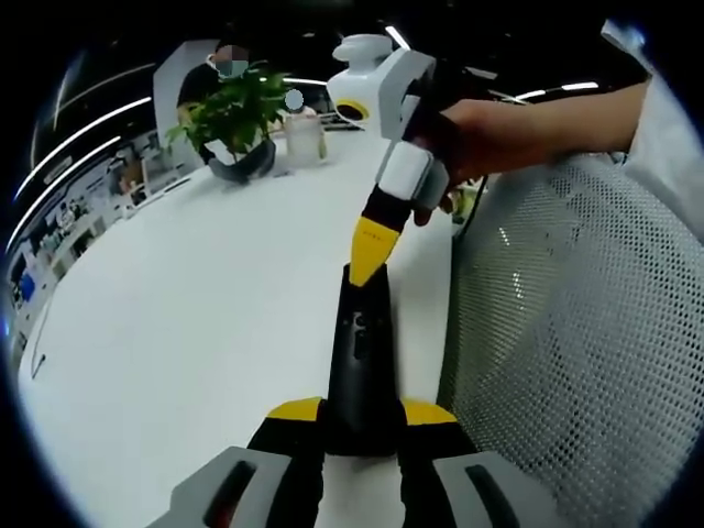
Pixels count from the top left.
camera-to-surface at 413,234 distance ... 26.0 centimeters
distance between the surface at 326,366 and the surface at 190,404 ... 10.8 centimeters
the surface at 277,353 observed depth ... 15.2 centimeters
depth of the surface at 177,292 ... 19.8 centimeters
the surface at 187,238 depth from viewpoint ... 28.7 centimeters
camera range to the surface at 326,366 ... 14.5 centimeters
